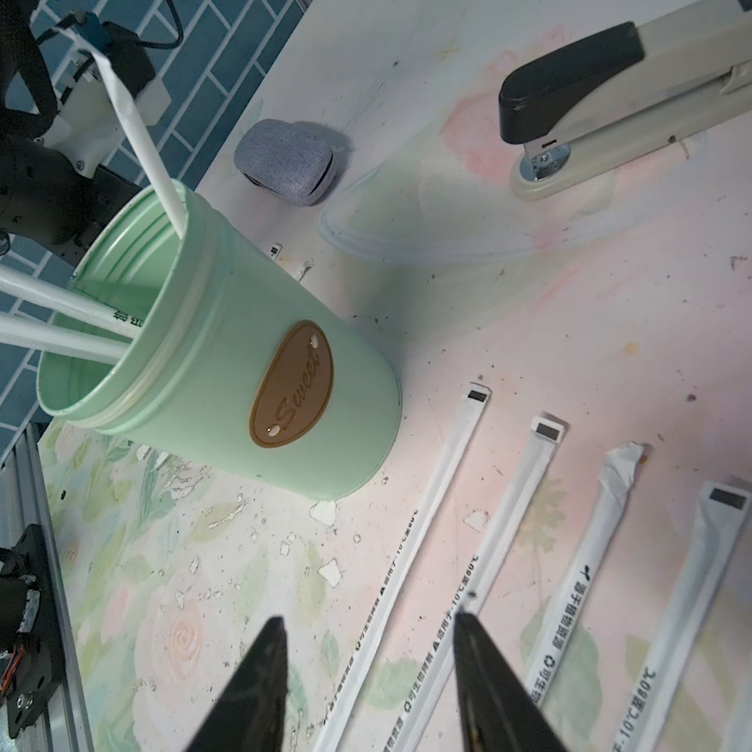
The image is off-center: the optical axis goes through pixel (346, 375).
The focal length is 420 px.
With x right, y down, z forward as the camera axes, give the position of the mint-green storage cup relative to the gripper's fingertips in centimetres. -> (-5.3, -8.2, 6.3)
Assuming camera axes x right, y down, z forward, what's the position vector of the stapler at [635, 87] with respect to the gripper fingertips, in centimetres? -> (13.4, -18.9, 11.2)
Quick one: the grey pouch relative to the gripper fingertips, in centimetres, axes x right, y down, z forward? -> (-7.1, -25.5, 30.4)
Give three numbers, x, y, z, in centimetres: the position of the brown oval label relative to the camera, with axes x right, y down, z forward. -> (-2.8, -0.2, 19.3)
